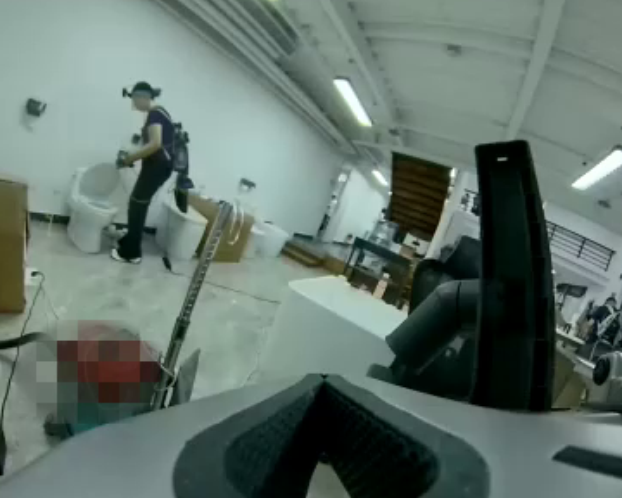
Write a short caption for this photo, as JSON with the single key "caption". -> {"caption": "A person in dark clothes stands beside white toilets in a large, bright indoor space"}
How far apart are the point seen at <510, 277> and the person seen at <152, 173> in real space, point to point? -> Going straight from the point seen at <510, 277> to the person seen at <152, 173> covers 2.44m.
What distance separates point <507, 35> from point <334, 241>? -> In the real scene, point <507, 35> and point <334, 241> are separated by 4.79m, point to point.
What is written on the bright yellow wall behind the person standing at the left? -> The wall behind that person is white, not yellow, and no writing can be seen on it.
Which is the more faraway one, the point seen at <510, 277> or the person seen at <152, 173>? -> Depth comparison of the point seen at <510, 277> and the person seen at <152, 173>: the farther is the person.
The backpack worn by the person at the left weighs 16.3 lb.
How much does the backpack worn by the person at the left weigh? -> 16.3 lb
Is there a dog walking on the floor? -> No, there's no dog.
